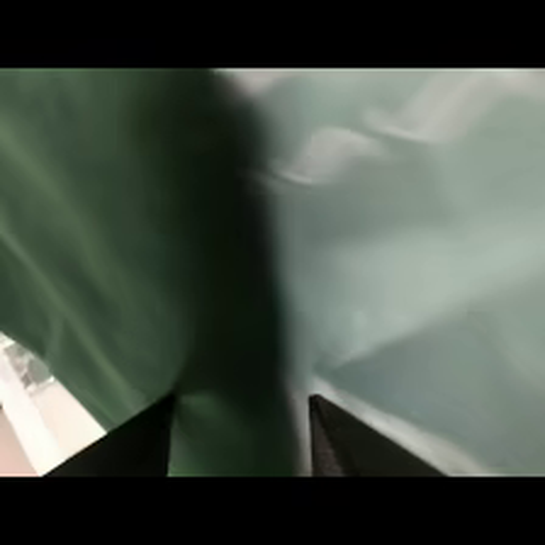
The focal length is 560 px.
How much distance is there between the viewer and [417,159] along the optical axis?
109 mm

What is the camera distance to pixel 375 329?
143 millimetres

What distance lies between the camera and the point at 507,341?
0.363 ft

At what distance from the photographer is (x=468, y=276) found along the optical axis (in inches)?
4.38

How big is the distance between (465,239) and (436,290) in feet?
0.053

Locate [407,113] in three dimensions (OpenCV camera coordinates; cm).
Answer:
(3.2, -3.6, 10.6)

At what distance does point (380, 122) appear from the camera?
0.368 ft

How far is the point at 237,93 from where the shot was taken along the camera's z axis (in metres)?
0.143

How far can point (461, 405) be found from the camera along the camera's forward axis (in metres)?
0.129

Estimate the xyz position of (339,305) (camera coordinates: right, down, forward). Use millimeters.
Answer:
(28, 1, 151)

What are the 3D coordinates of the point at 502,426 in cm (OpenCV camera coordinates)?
(5.8, 2.7, 12.2)

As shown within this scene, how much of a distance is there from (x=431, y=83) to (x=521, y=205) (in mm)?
27

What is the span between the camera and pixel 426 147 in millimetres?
106

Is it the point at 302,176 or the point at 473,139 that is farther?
the point at 302,176

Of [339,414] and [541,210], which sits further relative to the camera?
[339,414]

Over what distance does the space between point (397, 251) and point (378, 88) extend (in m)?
0.035

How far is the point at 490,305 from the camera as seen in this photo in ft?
0.358

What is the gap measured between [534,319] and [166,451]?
11.7 cm

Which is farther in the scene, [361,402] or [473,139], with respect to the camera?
[361,402]

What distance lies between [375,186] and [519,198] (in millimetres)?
32

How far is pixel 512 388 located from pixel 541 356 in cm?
1.3
